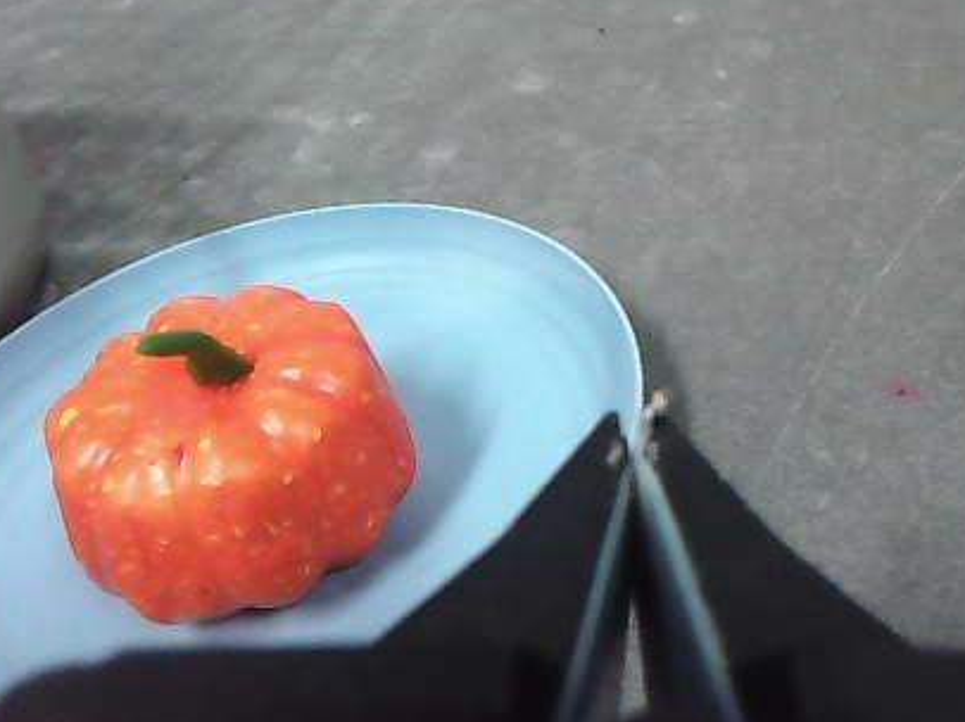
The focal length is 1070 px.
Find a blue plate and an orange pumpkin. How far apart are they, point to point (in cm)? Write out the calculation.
Blue plate: pixel (507, 345), depth: about 32.0 cm
Orange pumpkin: pixel (231, 450), depth: about 22.8 cm
Gap across the image: about 4.9 cm
Depth gap = 32.0 - 22.8 = 9.2 cm
Total distance = sqrt(gap across the image^2 + depth gap^2) = sqrt(4.9^2 + 9.2^2) = 10.4 cm
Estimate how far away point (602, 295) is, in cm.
30.4
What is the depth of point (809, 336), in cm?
31.6
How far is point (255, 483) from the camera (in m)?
0.226
